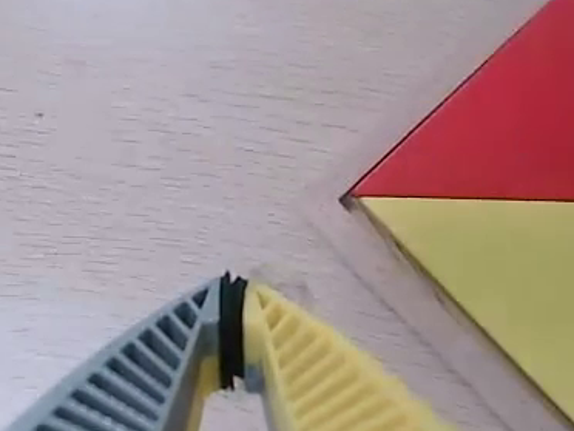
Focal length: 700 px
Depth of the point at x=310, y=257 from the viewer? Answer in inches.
8.0 in

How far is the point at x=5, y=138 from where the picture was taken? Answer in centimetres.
20.7 cm

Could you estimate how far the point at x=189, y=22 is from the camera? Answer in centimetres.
20.7 cm

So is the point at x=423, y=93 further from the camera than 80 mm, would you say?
yes

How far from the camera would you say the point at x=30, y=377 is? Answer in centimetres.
20.4 cm

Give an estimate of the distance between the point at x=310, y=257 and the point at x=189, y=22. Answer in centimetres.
7.8 cm

